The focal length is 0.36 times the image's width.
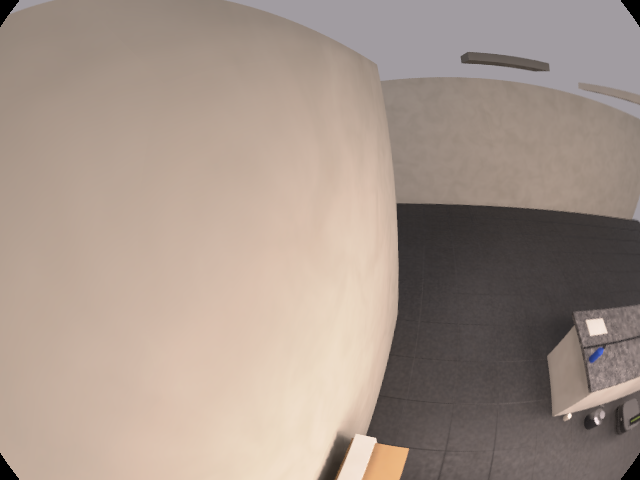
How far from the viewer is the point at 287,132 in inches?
17.24

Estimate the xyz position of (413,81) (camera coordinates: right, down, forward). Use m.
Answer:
(2.052, -3.478, 3.970)

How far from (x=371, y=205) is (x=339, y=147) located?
0.51 meters

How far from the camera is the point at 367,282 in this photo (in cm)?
114.6

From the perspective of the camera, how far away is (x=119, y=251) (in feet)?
0.56

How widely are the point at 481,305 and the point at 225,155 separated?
3.86 metres

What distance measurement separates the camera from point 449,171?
4.89m

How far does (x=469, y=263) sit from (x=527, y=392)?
2.53 metres

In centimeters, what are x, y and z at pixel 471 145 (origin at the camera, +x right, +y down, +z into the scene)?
(352.8, -220.1, 428.5)

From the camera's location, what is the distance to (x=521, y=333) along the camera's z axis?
88.33 inches

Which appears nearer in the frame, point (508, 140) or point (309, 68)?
point (309, 68)

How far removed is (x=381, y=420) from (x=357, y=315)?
2.10m

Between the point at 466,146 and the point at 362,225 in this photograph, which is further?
the point at 466,146

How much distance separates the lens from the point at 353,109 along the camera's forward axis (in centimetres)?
85.7

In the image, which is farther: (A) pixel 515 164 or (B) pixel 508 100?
(A) pixel 515 164

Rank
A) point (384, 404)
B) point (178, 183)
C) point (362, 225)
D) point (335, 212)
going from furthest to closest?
point (384, 404) > point (362, 225) > point (335, 212) > point (178, 183)

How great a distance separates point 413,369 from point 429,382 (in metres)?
0.28

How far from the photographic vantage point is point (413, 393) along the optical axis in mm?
2210

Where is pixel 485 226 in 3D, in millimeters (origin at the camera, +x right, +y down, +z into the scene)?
(3749, -306, 4319)

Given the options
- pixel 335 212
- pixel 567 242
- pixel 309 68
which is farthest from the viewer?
pixel 567 242

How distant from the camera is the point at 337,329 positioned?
76.3 centimetres

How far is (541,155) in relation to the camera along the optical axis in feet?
11.49

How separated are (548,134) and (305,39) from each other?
6.35 meters
